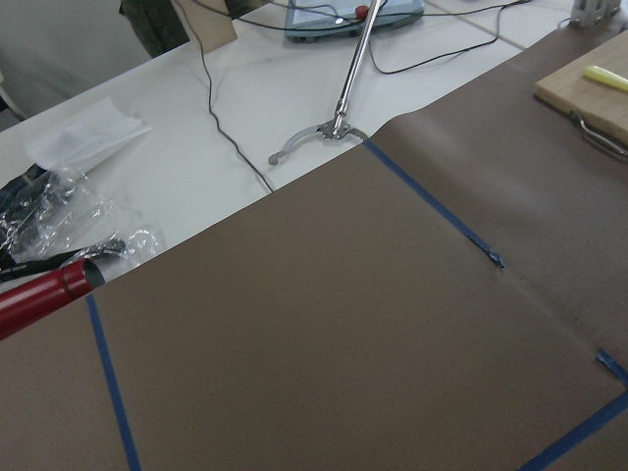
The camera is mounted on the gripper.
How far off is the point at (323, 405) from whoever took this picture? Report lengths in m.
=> 0.397 meters
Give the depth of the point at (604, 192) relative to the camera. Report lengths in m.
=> 0.456 meters
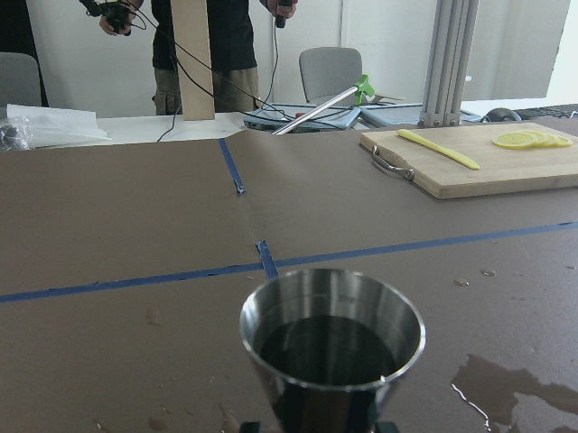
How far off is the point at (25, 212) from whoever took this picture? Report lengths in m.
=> 0.442 meters
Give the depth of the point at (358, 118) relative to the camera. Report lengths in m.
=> 1.218 meters
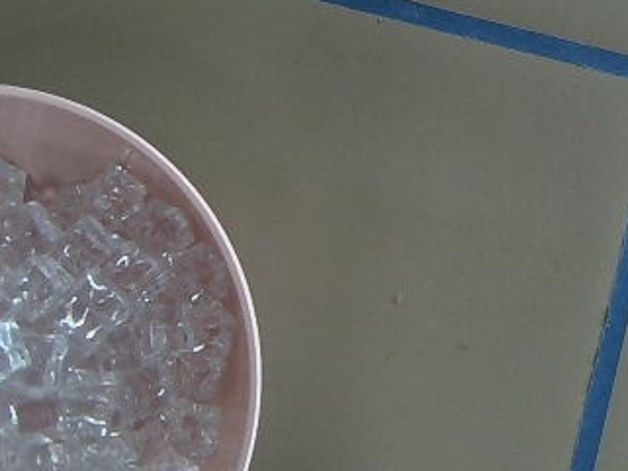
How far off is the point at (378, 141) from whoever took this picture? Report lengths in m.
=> 0.403 meters
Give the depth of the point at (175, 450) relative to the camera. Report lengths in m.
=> 0.377 meters
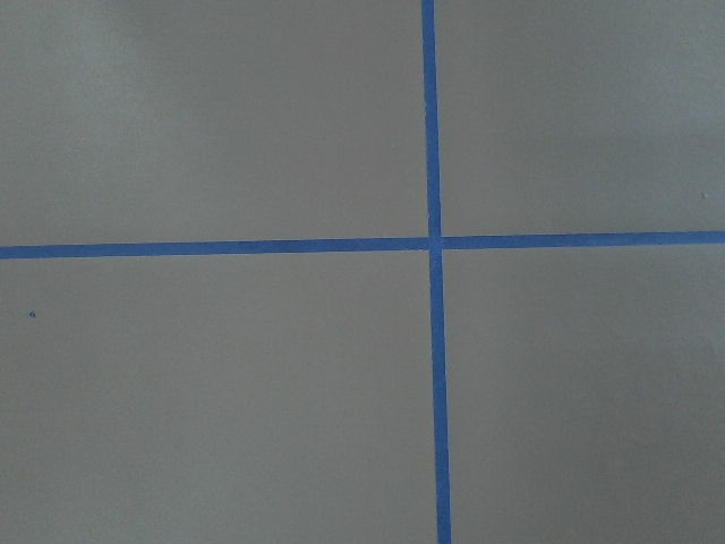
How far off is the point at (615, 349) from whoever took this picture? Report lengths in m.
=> 0.390 meters
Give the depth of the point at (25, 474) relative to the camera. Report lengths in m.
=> 0.398 meters
